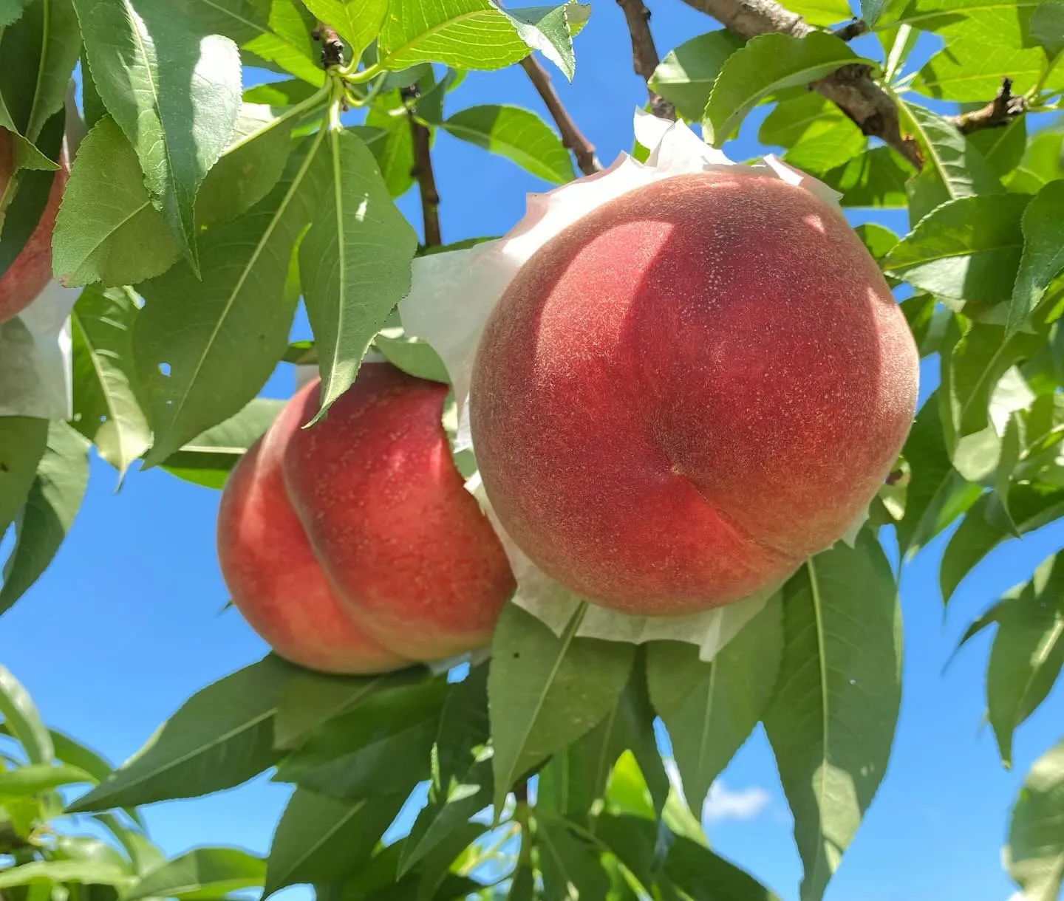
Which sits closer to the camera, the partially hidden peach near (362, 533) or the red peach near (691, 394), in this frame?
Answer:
the red peach
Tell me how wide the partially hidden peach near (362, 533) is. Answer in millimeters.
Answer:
76 millimeters
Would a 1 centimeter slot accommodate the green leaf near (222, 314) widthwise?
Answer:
nope
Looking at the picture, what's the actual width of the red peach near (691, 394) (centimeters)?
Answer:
8.5 centimeters
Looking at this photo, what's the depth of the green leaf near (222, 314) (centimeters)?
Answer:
35.6 centimeters
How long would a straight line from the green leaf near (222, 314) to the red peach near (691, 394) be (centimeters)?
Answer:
11.6 centimeters
